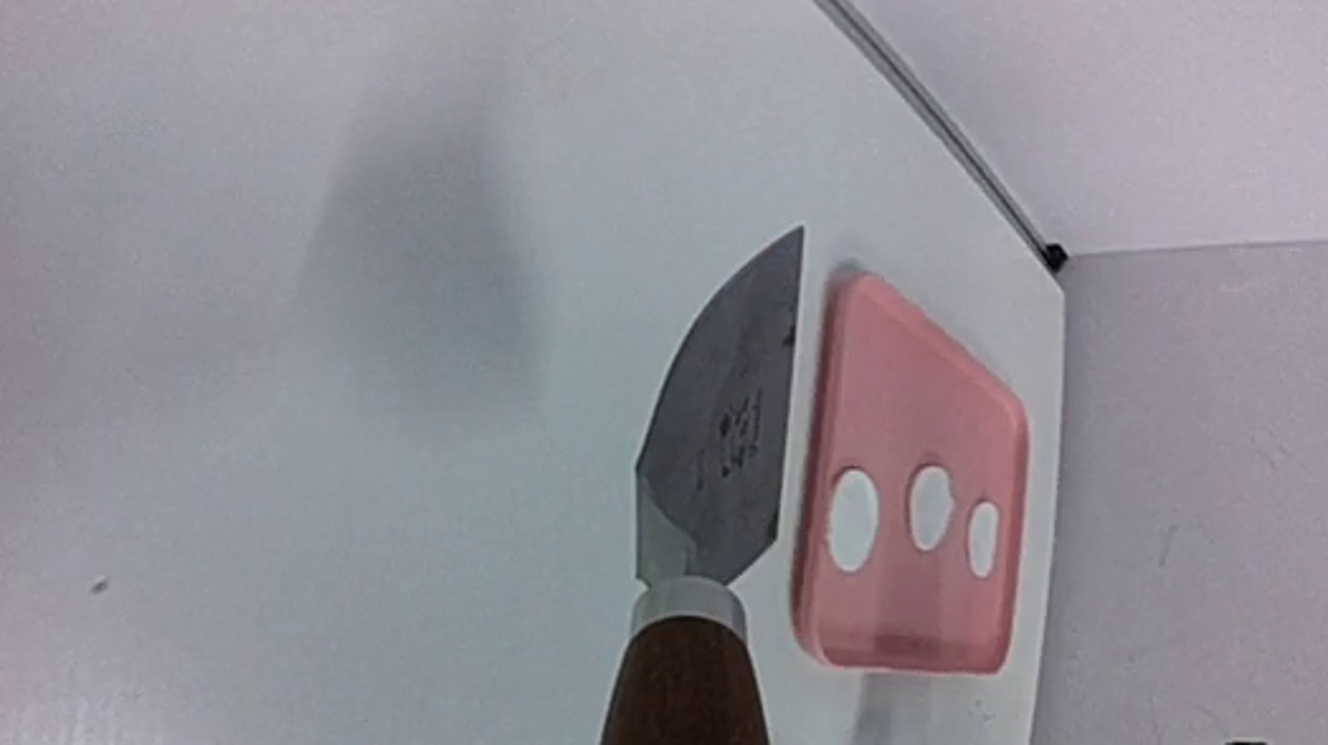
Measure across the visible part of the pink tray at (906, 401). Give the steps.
Physical size: about 21.9 cm
Edges: (897, 667), (933, 326)
Apparent size = sqrt((933 - 897)^2 + (667 - 326)^2) = 343 px
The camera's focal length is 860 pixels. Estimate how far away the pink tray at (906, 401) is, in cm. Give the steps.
Distance = focal length * physical size / apparent size = 860 * 21.9 / 343 = 54.9 cm
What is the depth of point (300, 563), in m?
0.237
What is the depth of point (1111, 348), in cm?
79.2
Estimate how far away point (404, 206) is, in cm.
25.9
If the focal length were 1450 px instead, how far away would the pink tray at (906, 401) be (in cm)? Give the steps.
Distance = focal length * physical size / apparent size = 1450 * 21.9 / 343 = 92.6 cm
